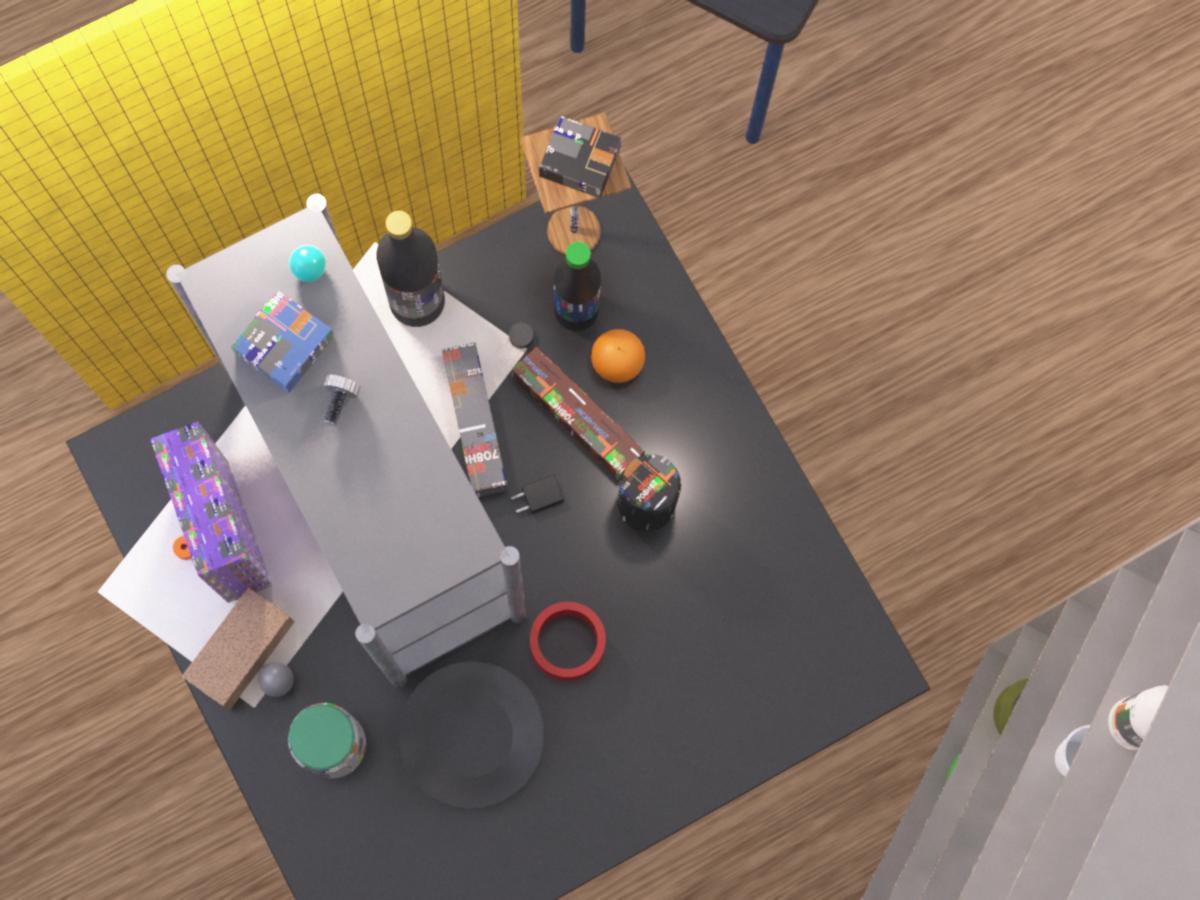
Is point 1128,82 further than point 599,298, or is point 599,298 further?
point 1128,82

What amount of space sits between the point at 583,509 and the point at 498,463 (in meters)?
0.13

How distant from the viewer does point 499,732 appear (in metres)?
2.43

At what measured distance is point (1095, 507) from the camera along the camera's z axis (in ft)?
11.35

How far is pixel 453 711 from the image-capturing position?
2439 millimetres

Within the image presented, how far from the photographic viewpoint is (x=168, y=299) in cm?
313.4

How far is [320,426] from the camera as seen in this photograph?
2.07m

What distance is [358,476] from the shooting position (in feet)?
6.77

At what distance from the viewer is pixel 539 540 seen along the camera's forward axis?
2.50 metres

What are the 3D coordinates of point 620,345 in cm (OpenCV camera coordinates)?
(2.7, -13.7, 249.3)

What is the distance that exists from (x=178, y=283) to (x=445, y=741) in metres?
0.69

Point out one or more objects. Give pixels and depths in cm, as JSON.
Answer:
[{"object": "bolt", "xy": [338, 396], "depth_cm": 205.6}, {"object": "box", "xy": [474, 419], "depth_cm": 249.0}]

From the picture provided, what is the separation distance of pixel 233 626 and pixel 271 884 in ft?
3.34

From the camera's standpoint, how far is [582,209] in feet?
8.52

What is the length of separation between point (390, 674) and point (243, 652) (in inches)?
8.65

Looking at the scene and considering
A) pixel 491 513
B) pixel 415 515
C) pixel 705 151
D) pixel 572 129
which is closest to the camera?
pixel 415 515

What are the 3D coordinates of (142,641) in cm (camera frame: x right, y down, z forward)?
(-80.9, 33.8, 336.7)

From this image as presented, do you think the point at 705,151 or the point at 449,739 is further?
the point at 705,151
